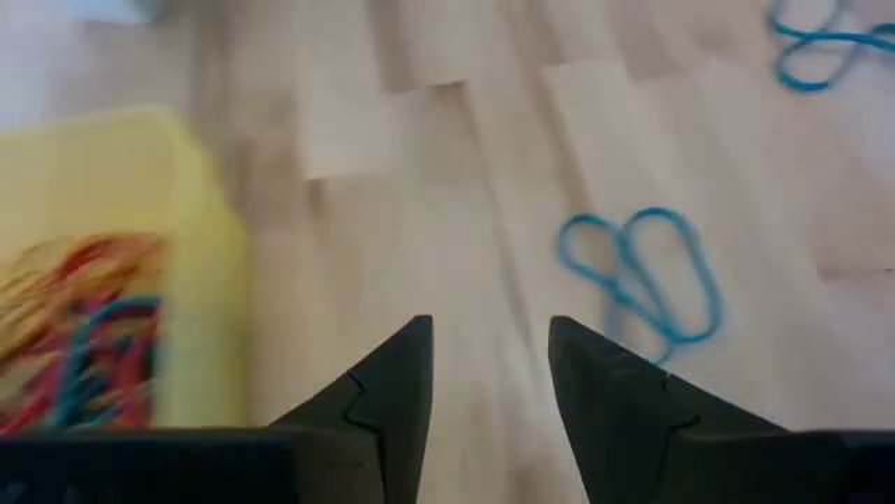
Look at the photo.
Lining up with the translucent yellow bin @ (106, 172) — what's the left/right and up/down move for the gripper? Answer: Left 5.7 inches, then up 1.0 inches.
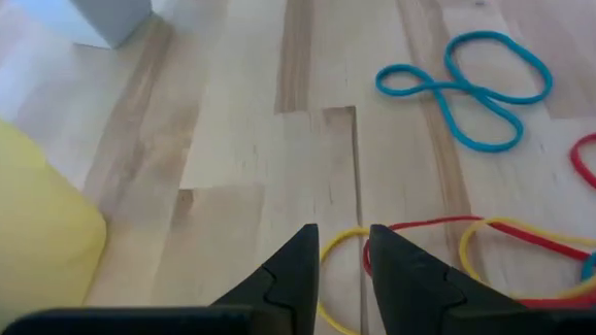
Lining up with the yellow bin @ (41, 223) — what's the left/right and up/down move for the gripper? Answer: Left 4.2 inches, then up 0.0 inches.
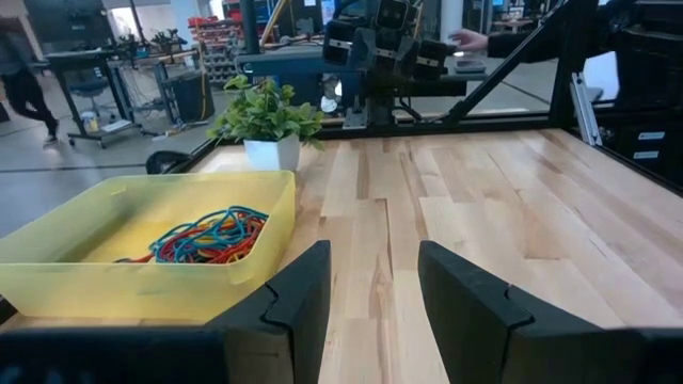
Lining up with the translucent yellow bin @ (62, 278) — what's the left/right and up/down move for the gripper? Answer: Left 8.8 inches, then down 3.7 inches.
